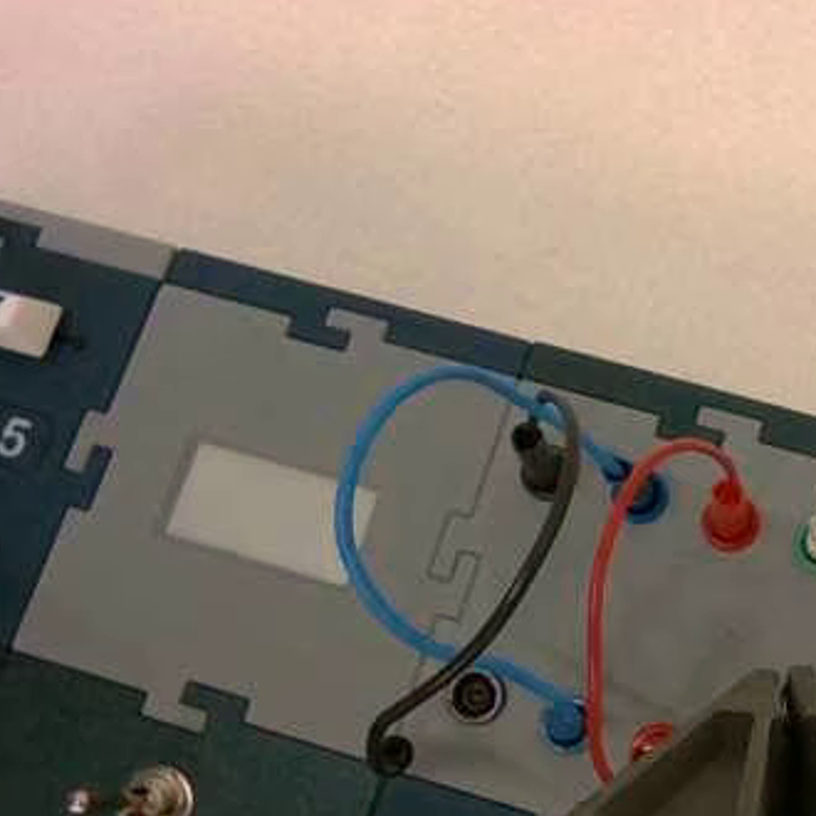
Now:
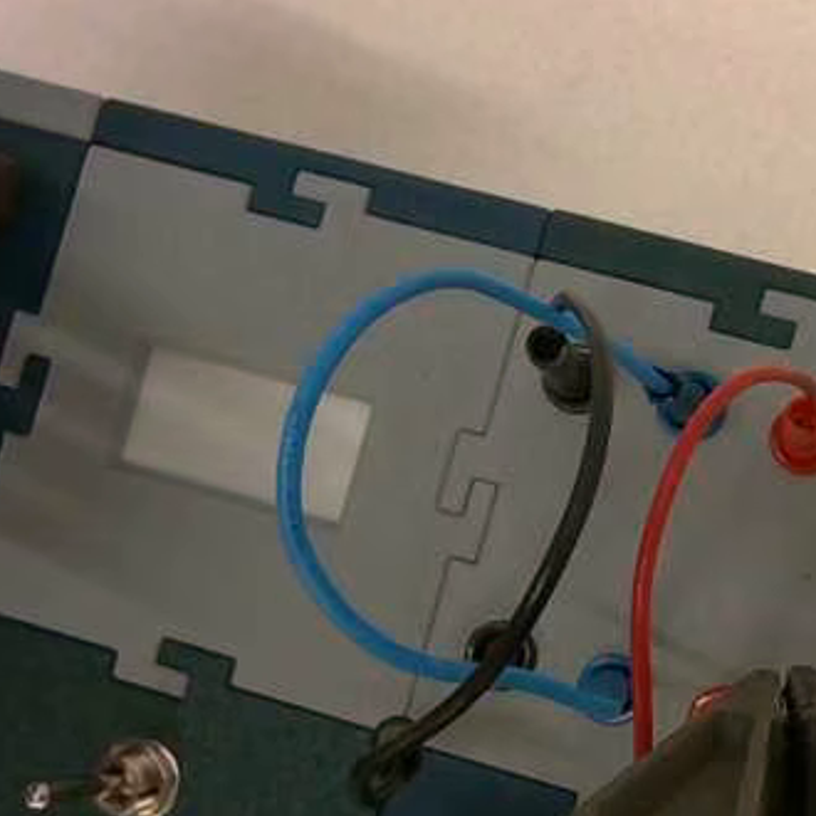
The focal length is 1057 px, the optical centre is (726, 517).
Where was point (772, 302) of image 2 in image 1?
[706, 416]
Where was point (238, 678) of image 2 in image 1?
[251, 716]
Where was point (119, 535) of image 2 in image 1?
[158, 594]
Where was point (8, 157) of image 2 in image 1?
[94, 290]
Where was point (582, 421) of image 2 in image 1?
[548, 503]
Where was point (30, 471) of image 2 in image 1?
[87, 541]
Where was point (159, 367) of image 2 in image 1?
[204, 458]
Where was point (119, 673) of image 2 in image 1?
[147, 711]
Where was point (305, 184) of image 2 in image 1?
[335, 317]
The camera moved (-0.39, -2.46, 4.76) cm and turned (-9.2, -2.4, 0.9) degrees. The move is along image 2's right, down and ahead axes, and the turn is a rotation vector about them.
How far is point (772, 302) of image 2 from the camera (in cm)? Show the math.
Match in image 1: (706, 416)
Lens distortion: small
With the camera's turn undone = (706, 416) rotated by (9.2, 2.4, -0.9) degrees = (747, 240)
Disparity in y = 240 − 302 = -62 px
Pixels from centre = 240 − 517 = -277 px
Depth = (focal length × move down − pixels from centre × move ahead) / disparity = (1057 × (-2.46) − (-277) × 4.76) / (-62) = (-2600.22 − (-1318.52)) / (-62) = -1281.7 / (-62) = 20.7 cm
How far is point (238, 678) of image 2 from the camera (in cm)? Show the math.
Match in image 1: (251, 716)
Lens distortion: small
With the camera's turn undone = (251, 716) rotated by (9.2, 2.4, -0.9) degrees = (313, 549)
Disparity in y = 549 − 678 = -129 px
Pixels from centre = 549 − 517 = 32 px
Depth = (focal length × move down − pixels from centre × move ahead) / disparity = (1057 × (-2.46) − 32 × 4.76) / (-129) = (-2600.22 − 152.32) / (-129) = -2752.54 / (-129) = 21.3 cm
